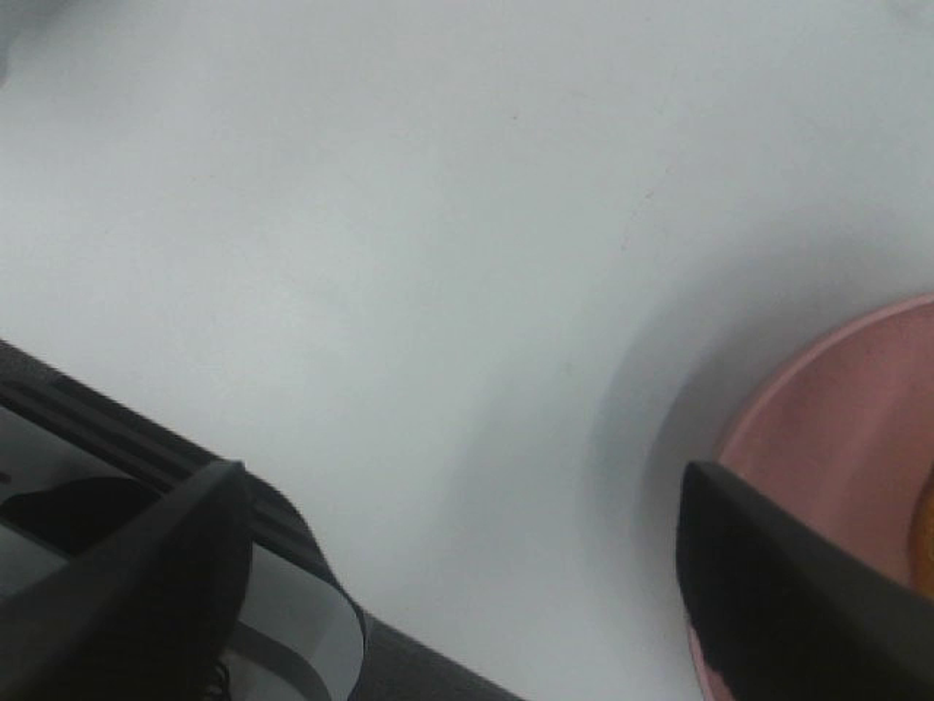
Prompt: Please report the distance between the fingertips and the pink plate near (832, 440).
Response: About 19.2 centimeters.

